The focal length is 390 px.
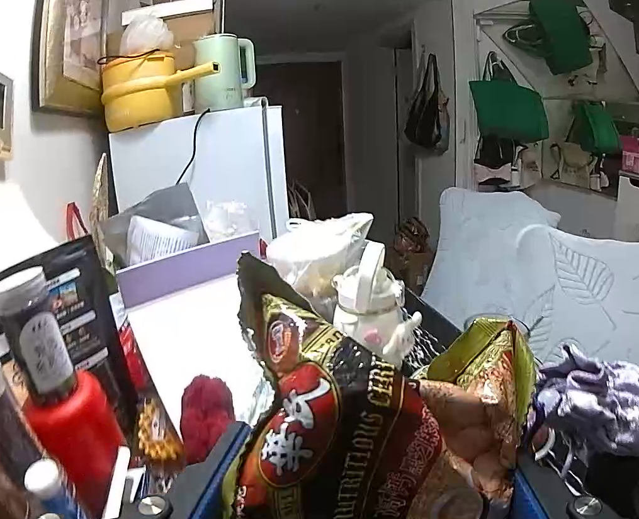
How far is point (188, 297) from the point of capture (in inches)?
20.70

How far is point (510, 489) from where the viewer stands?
0.07 m

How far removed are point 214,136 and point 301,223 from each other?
22.07 inches

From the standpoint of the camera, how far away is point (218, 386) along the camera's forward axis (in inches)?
14.48

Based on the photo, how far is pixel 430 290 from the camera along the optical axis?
1.10m

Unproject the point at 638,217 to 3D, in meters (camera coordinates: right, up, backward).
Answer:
(1.374, 0.257, -1.272)

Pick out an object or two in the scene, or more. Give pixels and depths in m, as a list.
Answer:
- red bottle (71, 427): 0.278 m
- purple drawstring pouch (611, 409): 0.084 m

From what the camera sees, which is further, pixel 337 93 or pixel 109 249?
pixel 337 93

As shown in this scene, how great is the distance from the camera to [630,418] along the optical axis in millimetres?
80

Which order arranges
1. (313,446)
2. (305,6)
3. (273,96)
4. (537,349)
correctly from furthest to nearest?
(273,96), (305,6), (537,349), (313,446)

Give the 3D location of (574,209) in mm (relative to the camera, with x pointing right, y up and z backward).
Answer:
(1573, 378, -2040)

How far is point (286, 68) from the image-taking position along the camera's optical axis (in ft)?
11.92

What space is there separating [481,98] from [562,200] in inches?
36.60

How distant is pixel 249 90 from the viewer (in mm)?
1209

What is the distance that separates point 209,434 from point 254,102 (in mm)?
1047

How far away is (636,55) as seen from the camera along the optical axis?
1.21 m

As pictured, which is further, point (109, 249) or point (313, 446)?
point (109, 249)

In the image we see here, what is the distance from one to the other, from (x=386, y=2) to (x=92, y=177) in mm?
2101
